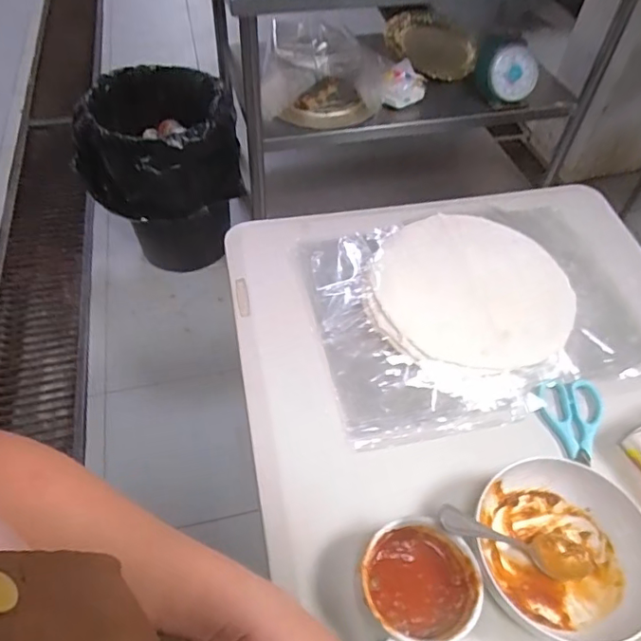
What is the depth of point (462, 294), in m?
0.694
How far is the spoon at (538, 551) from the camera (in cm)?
48.8
